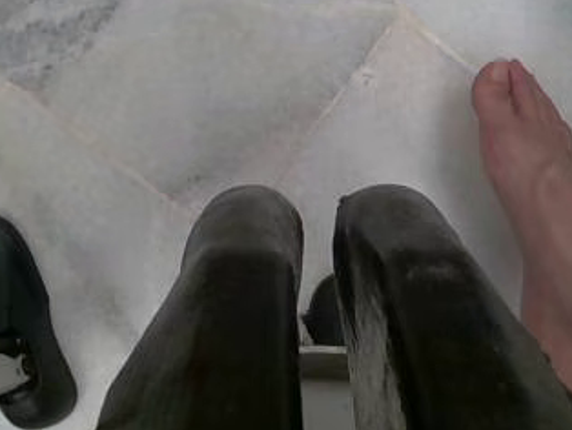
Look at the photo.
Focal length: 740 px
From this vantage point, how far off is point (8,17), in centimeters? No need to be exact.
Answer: 67 cm.
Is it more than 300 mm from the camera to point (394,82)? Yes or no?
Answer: Yes.
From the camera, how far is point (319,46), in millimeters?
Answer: 648 mm.
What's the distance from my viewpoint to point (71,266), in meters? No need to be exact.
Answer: 0.68 m.
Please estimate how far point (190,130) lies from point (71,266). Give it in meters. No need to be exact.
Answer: 0.17 m.
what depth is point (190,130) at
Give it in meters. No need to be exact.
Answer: 0.67 m.
